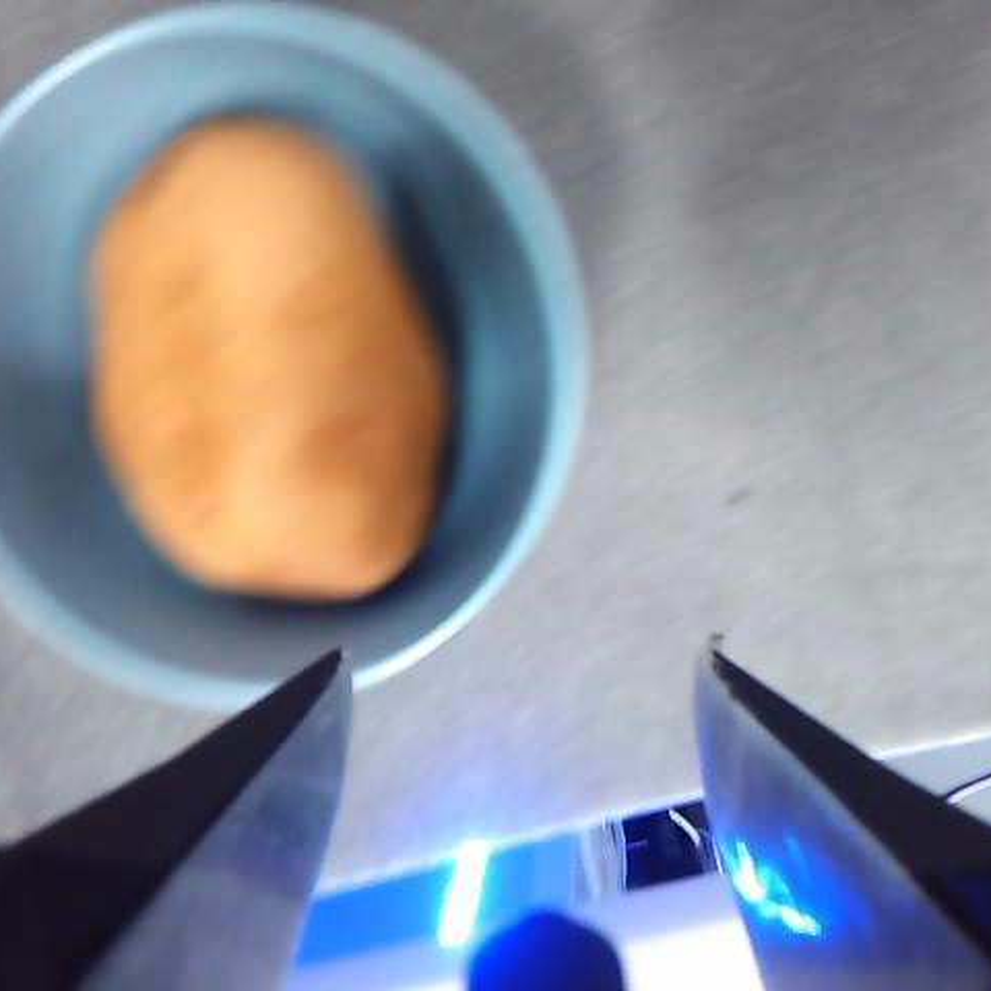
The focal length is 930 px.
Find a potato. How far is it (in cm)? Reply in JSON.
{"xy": [267, 358], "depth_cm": 16.7}
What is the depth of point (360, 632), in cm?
19.3
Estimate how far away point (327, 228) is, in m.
0.173
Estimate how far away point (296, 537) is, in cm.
17.5
